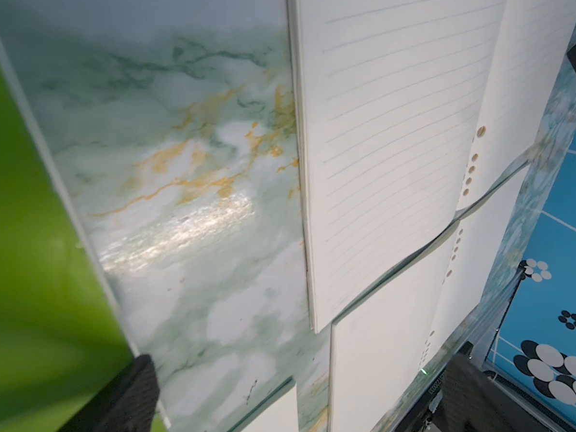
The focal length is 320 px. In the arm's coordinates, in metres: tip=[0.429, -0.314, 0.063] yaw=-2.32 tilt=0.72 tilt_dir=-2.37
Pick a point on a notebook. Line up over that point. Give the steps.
Notebook: pixel (427, 46)
Spot straight below the gripper: (219, 288)
Offset right in the picture ≈ 0.112 m
Offset up in the picture ≈ 0.072 m
Picture right, in the arm's axes = (cos(yaw), sin(yaw)) = (cos(-2.32), sin(-2.32)) = (-0.681, -0.732)
Picture up, in the arm's axes = (-sin(yaw), cos(yaw)) = (0.732, -0.681)
Move = offset right * picture right + offset up * picture up = 0.112 * (-0.681, -0.732) + 0.072 * (0.732, -0.681) = (-0.024, -0.131) m
New position = tip + move = (0.429, -0.314) + (-0.024, -0.131) = (0.405, -0.445) m
Length of the move = sqrt((-0.024)^2 + (-0.131)^2) = 0.133 m
Lined up to begin with (within 0.02 m)? 0.133 >= 0.02, so no
